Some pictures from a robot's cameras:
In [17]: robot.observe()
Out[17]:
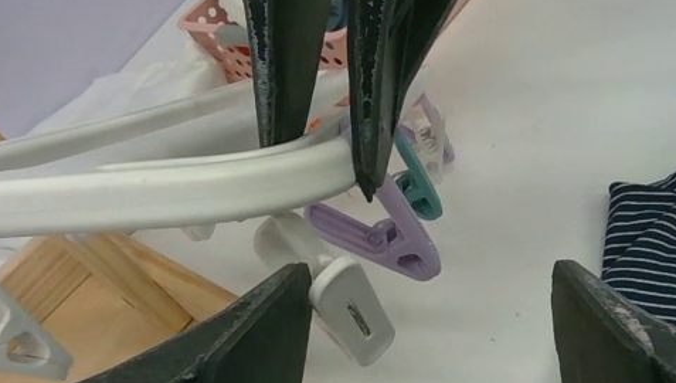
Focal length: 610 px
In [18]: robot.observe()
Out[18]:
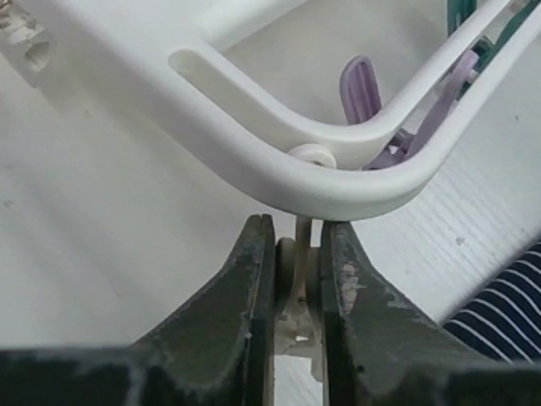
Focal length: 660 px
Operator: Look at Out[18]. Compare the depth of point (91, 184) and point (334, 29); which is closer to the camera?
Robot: point (91, 184)
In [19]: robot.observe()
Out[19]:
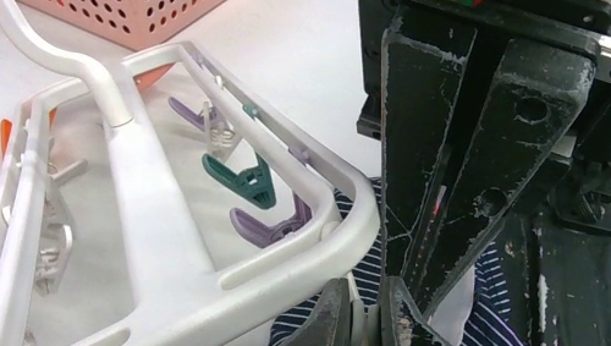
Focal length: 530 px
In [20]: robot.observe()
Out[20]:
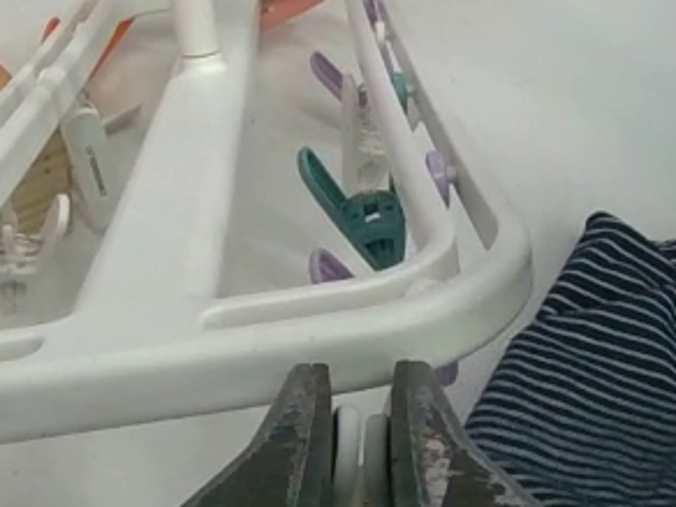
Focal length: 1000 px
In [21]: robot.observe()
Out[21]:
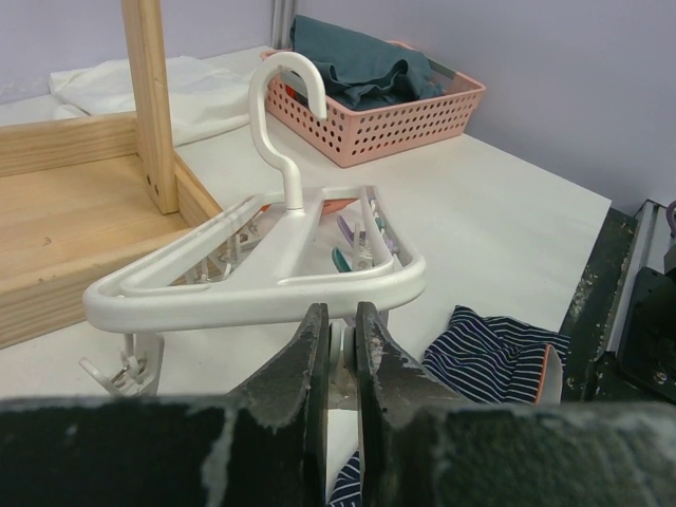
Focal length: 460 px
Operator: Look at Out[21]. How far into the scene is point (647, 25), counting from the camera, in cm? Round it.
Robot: 59
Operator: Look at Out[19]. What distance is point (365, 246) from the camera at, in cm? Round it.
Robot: 15
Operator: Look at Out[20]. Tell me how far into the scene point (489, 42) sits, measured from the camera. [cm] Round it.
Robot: 51
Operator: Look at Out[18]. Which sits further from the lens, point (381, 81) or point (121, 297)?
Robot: point (381, 81)
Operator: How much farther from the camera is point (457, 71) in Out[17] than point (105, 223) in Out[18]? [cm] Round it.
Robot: 28
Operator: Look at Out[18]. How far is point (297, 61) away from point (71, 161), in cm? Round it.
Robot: 10
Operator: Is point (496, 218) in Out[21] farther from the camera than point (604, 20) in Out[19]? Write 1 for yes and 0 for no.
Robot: 1
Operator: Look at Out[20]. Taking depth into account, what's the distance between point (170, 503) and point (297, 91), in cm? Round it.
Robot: 22
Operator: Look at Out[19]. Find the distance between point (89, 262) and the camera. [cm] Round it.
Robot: 35
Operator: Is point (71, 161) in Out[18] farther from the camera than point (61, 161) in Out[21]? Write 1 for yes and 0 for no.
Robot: 0
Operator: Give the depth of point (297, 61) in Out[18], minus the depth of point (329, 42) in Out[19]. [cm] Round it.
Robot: -28
